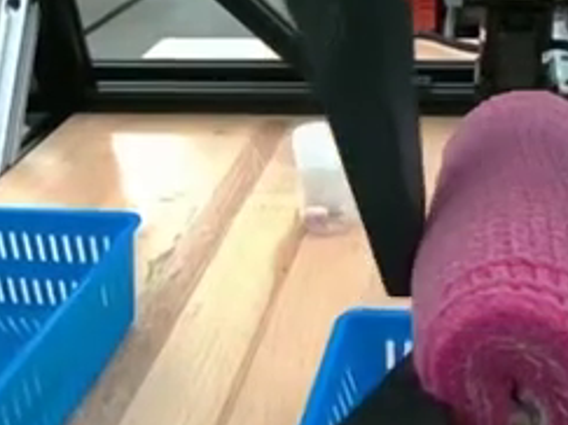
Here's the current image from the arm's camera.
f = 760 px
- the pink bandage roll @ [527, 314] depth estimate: 77 millimeters
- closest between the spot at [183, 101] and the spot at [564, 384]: the spot at [564, 384]
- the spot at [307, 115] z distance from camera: 605 millimeters
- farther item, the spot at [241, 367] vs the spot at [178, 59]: the spot at [178, 59]
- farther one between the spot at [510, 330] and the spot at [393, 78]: the spot at [393, 78]
